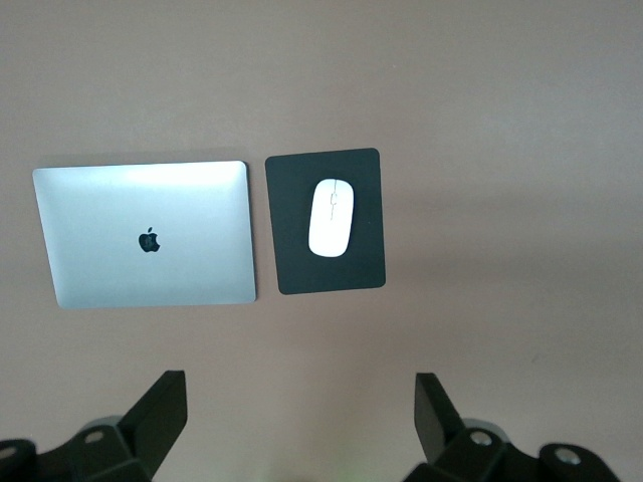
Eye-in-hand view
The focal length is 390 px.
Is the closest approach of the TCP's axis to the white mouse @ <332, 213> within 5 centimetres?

No

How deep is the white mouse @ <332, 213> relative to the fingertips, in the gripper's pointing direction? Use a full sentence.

Ignoring sideways offset, the white mouse @ <332, 213> is ahead of the fingertips along the approach axis by 15.4 inches.

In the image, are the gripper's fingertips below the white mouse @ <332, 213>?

Yes.

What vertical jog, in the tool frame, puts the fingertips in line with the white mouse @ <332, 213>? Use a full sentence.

The gripper's vertical error to the white mouse @ <332, 213>, expressed in its own frame, is 2.9 inches up.

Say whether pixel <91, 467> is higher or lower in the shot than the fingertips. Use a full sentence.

Pixel <91, 467> is lower in the shot.

